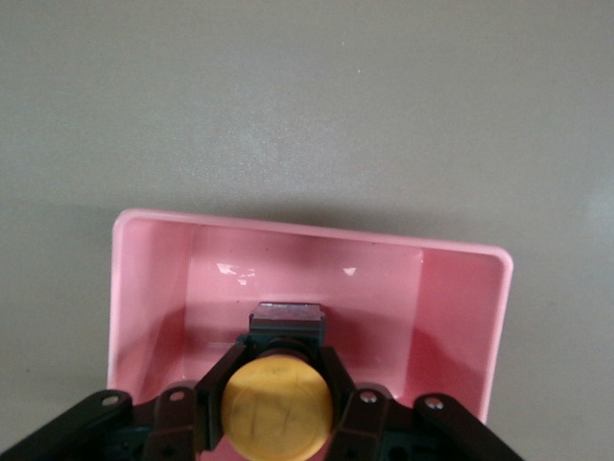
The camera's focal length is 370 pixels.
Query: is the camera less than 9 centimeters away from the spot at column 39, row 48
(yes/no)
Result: no
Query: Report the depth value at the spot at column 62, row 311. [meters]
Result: Depth: 0.200 meters.
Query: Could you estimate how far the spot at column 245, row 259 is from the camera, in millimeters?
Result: Looks like 201 millimeters.
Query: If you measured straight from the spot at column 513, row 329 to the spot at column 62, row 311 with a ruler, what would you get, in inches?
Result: The distance is about 10.0 inches.
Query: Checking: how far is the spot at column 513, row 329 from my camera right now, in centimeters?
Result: Estimated at 21.5 centimeters.
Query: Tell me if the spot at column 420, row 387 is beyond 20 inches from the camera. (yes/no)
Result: no
